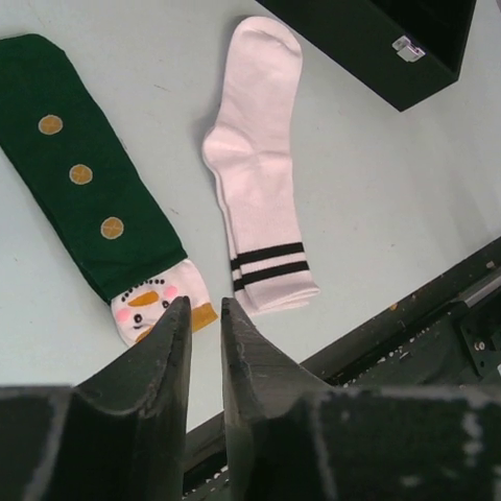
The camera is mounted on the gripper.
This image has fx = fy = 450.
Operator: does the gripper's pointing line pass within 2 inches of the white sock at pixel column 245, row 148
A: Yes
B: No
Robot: B: No
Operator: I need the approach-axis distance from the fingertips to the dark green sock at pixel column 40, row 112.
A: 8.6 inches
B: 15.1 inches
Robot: A: 8.6 inches
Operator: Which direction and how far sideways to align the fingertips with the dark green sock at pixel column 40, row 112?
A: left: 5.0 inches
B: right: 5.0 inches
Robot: A: left: 5.0 inches
